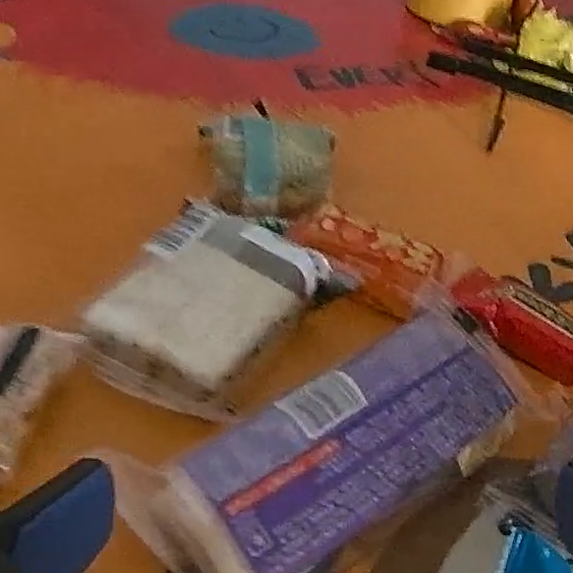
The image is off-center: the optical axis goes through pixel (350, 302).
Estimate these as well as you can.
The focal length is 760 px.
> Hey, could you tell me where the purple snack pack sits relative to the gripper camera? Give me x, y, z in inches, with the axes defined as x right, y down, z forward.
(0.2, 1.6, 7.8)
